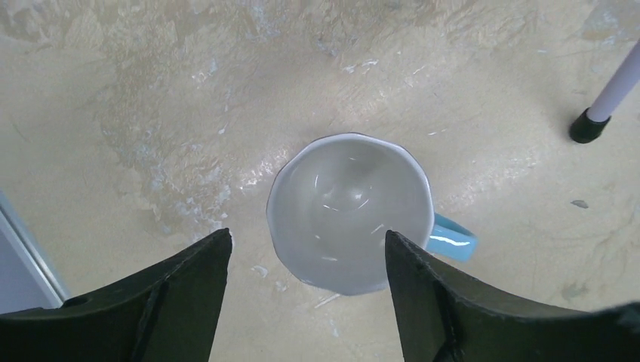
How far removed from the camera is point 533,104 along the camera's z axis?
0.840 ft

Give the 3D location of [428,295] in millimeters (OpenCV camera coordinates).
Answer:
(28, 31, 89)

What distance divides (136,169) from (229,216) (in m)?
0.09

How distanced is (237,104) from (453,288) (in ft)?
0.75

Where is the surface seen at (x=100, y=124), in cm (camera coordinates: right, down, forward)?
(-18.8, -4.9, 26.7)

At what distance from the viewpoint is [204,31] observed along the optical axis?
0.833ft

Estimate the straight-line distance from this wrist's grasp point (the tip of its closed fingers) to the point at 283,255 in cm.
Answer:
2.3

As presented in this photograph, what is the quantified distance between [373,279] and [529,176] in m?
0.18

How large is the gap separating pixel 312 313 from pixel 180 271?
215 mm

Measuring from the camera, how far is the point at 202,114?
264 mm

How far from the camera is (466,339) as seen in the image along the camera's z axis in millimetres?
66

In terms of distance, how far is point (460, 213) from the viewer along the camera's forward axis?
0.27 meters

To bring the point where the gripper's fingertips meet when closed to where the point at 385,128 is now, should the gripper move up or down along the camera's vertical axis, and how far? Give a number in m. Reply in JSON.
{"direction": "up", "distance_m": 0.069}

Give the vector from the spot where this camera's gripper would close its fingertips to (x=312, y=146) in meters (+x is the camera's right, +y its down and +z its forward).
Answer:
(0.002, -0.042, 0.006)

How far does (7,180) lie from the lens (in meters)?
0.28

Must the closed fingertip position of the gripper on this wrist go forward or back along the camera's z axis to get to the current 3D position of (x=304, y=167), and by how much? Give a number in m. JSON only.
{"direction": "forward", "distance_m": 0.019}

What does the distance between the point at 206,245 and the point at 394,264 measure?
0.07 metres

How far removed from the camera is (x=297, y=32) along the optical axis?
0.25 m

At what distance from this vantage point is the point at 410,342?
10.6 centimetres

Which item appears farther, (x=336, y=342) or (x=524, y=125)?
(x=336, y=342)

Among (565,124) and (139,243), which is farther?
(139,243)

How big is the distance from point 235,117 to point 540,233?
0.27 m

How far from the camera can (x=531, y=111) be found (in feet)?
0.84

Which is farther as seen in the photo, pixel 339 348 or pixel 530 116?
pixel 339 348

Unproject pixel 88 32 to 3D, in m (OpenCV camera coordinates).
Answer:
(-0.189, -0.121, 0.256)
